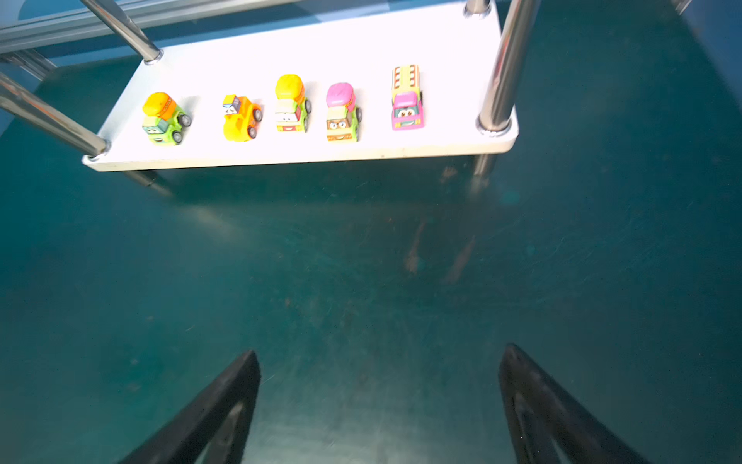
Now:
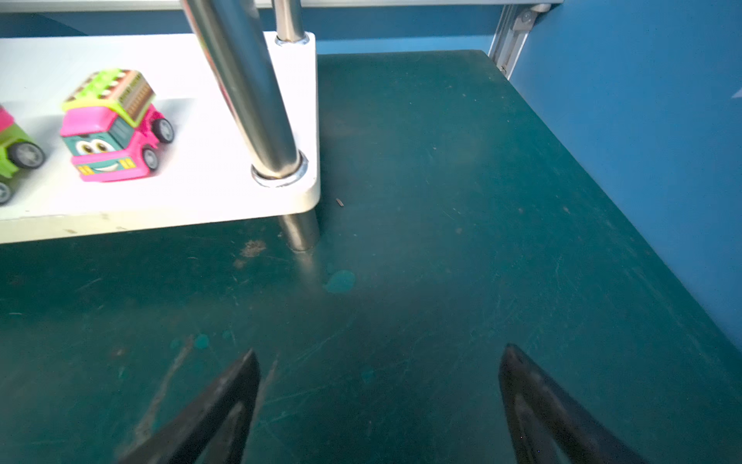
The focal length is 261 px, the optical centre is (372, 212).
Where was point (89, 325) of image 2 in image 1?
[370, 205]
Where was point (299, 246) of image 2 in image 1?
[480, 173]
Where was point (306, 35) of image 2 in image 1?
[490, 6]
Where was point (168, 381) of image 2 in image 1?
[418, 236]
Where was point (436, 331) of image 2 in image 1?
[578, 233]
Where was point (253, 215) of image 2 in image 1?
[474, 152]
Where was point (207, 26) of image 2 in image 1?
[504, 57]
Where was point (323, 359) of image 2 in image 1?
[502, 238]
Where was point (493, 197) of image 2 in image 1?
[640, 146]
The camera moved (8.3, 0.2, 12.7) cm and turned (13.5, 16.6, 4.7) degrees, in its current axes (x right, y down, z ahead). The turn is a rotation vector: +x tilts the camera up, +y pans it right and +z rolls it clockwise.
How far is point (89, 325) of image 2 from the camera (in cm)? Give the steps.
Same point in image 1: (370, 205)
Lens distortion: small
With the camera's turn undone = (370, 205) rotated by (-13.5, -16.6, -4.7) degrees = (293, 272)
Parallax in x = 293 - 89 = 204 px
Pixels from centre = 293 - 372 = -79 px
Depth = (focal length * move right - pixels from centre * move ahead) / parallax = (261 * 8.3 - (-79) * 12.7) / 204 = (2166.3 - (-1003.3)) / 204 = 3169.6 / 204 = 15.5 cm
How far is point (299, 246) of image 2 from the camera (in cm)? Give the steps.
Same point in image 1: (480, 173)
Lens distortion: small
With the camera's turn undone = (480, 173) rotated by (-13.5, -16.6, -4.7) degrees = (397, 231)
Parallax in x = 397 - 299 = 98 px
Pixels from centre = 397 - 372 = 25 px
Depth = (focal length * move right - pixels from centre * move ahead) / parallax = (261 * 8.3 - 25 * 12.7) / 98 = (2166.3 - 317.5) / 98 = 1848.8 / 98 = 18.9 cm
